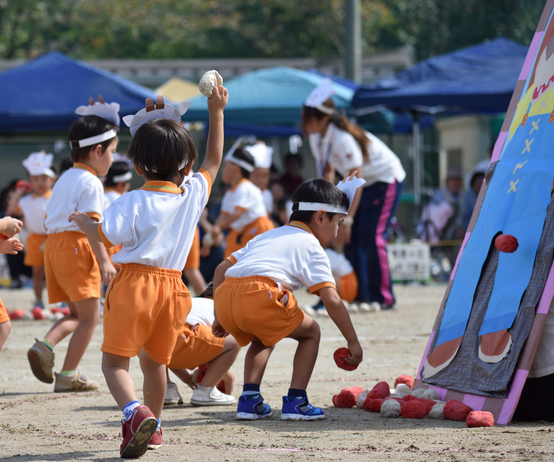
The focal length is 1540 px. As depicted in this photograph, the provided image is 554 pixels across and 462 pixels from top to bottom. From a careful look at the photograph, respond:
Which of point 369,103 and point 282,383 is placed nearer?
point 282,383

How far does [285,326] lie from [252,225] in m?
8.51

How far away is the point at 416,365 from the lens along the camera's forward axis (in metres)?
9.48

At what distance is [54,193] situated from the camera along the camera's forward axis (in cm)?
877

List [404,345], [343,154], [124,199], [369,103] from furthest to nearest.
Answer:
1. [369,103]
2. [343,154]
3. [404,345]
4. [124,199]

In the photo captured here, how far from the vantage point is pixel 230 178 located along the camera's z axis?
1536 centimetres

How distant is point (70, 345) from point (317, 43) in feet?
138

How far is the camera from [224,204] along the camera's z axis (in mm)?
15305

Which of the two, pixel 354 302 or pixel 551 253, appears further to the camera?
pixel 354 302

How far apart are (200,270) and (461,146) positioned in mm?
20491

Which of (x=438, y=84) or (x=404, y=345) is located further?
(x=438, y=84)

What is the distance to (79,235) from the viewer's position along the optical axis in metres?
8.65

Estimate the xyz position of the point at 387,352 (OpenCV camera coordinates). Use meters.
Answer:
(0.75, 0.83, 10.54)

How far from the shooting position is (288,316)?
6801 millimetres

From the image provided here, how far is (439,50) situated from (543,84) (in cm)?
3534

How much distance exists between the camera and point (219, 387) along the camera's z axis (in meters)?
8.23

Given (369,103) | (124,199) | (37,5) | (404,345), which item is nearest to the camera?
(124,199)

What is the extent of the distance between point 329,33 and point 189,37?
449 cm

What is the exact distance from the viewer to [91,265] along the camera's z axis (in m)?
8.62

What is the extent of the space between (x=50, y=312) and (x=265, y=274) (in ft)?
29.0

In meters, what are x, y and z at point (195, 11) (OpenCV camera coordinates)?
(-2.67, -7.22, 50.59)

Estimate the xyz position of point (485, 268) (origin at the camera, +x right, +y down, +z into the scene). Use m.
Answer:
(0.96, 0.17, 7.14)

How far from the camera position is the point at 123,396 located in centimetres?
564
